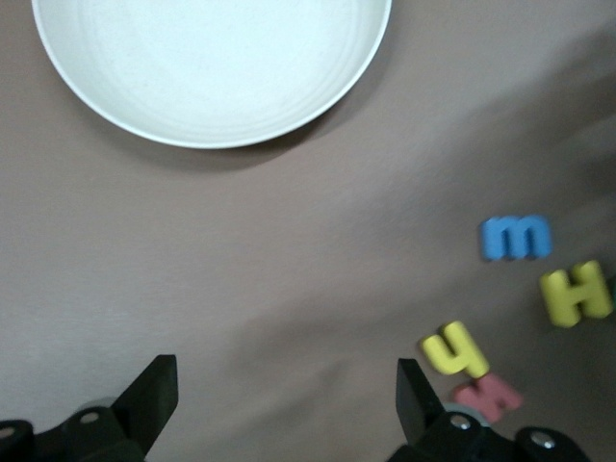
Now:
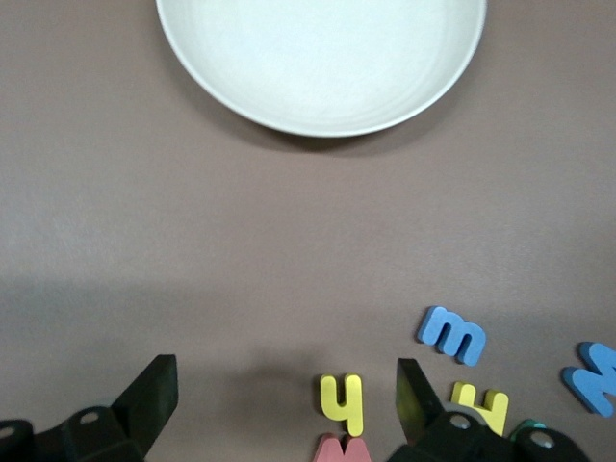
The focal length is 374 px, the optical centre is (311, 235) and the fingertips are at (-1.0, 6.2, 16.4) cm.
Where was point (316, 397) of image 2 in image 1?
[427, 361]
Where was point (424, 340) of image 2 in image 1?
[491, 256]
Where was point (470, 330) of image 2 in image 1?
[528, 224]
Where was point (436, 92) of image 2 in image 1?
[376, 34]
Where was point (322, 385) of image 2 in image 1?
[426, 349]
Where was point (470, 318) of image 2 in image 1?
[523, 212]
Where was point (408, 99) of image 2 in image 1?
[354, 47]
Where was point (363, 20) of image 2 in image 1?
out of view
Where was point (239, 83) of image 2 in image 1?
[189, 120]
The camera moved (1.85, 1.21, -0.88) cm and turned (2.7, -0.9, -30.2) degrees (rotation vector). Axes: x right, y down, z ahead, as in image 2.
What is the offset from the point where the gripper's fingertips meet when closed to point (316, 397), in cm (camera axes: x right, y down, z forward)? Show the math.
Same point in image 1: (427, 361)
Lens distortion: small
Without the rotation = (427, 361) rotated by (-2.7, 0.9, 30.2) degrees = (350, 425)
Parallax in x = 350 - 316 = 34 px
Pixels from centre = 350 - 311 = 39 px
Depth = (focal length * move right - pixels from centre * move ahead) / parallax = (374 * 1.85 - 39 * (-0.88)) / 34 = (691.9 - (-34.32)) / 34 = 726.22 / 34 = 21.4 cm
Right of the camera = (x - centre x) * depth / focal length = (316 - 311) * 21.4 / 374 = 0.3 cm
Down from the camera = (y - centre y) * depth / focal length = (397 - 235) * 21.4 / 374 = 9.3 cm
From the fingertips = (right, down, depth) - fingertips = (0.3, 9.3, 21.4) - (-1.0, 6.2, 16.4) = (1.3, 3.1, 5.0) cm
Would the fingertips close on that exact spot? no
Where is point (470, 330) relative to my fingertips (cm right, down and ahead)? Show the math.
Same point in image 1: (528, 224)
Lens distortion: small
Without the rotation = (528, 224) rotated by (-2.7, 0.9, 30.2) degrees = (508, 355)
Parallax in x = 508 - 470 = 38 px
Pixels from centre = 508 - 311 = 197 px
Depth = (focal length * move right - pixels from centre * move ahead) / parallax = (374 * 1.85 - 197 * (-0.88)) / 38 = (691.9 - (-173.36)) / 38 = 865.26 / 38 = 22.8 cm
Right of the camera ~ 9.8 cm
Down from the camera ~ 5.9 cm
From the fingertips = (right, down, depth) - fingertips = (9.8, 5.9, 22.8) - (-1.0, 6.2, 16.4) = (10.8, -0.3, 6.4) cm
Would the fingertips close on that exact spot? no
